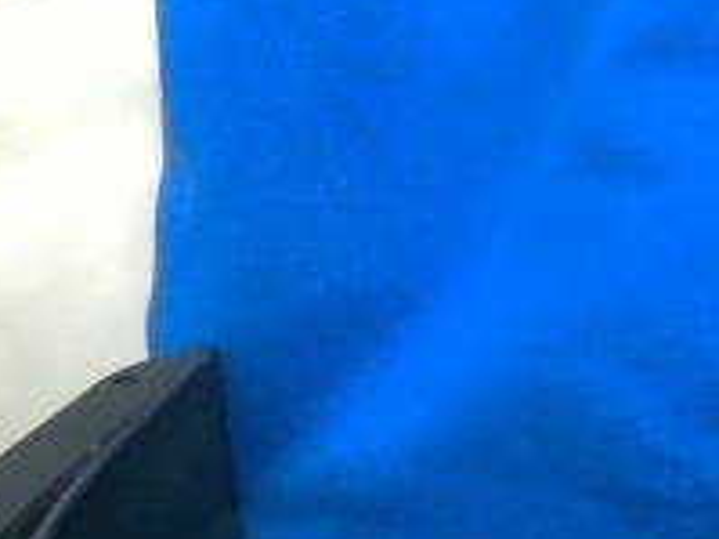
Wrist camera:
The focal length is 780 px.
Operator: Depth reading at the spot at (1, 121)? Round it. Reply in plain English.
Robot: From the viewpoint of this photo, the spot at (1, 121) is 13 cm away.
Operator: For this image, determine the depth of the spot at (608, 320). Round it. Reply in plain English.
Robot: Looking through the camera, the spot at (608, 320) is about 7 cm away.
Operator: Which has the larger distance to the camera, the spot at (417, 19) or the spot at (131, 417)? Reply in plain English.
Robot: Between the spot at (417, 19) and the spot at (131, 417), the more distant from the lens is the spot at (417, 19).
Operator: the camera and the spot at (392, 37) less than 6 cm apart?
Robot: no
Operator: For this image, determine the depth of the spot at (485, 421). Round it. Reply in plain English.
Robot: The z-distance from the camera to the spot at (485, 421) is 8 cm.
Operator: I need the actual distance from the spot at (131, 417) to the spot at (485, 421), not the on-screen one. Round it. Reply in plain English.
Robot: A straight line from the spot at (131, 417) to the spot at (485, 421) would be 3 cm long.
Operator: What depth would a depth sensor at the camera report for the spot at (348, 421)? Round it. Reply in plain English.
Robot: The spot at (348, 421) is at a depth of 8 cm.
